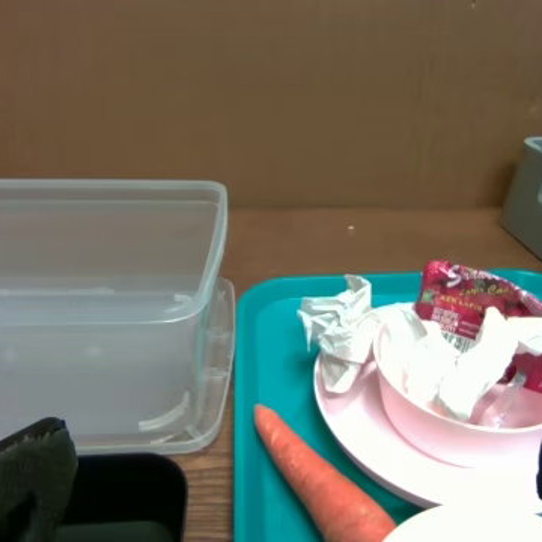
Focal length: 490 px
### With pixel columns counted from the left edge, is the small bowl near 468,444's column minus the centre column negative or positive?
positive

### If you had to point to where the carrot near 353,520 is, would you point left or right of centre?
right

